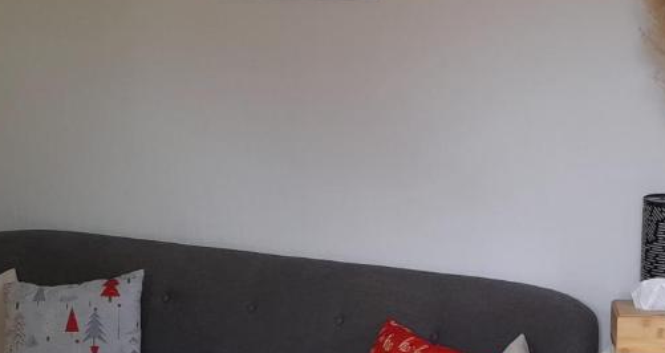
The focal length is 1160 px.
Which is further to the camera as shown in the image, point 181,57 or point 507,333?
point 181,57

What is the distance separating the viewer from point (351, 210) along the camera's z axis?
3.08 meters

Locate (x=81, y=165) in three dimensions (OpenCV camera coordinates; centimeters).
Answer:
(-74, -3, 355)

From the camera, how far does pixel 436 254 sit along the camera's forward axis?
9.70 feet

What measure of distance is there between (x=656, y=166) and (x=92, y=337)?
4.86ft

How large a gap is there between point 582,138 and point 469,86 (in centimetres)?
32

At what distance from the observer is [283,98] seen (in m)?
3.15

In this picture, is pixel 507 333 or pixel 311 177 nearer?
pixel 507 333

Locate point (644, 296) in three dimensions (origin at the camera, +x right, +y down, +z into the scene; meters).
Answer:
(0.63, 0.24, 2.31)

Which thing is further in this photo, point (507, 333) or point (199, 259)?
point (199, 259)

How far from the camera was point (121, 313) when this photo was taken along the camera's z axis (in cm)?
307

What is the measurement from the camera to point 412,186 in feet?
9.74

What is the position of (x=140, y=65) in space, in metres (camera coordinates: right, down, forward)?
(-0.54, -0.31, 3.38)

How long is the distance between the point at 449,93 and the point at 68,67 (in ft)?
4.06

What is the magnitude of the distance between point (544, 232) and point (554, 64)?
409mm

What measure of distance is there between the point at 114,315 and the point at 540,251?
1.11m

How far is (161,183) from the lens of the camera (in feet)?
11.2

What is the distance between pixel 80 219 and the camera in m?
3.59

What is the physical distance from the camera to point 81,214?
358cm

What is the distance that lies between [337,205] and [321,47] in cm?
42

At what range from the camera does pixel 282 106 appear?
124 inches
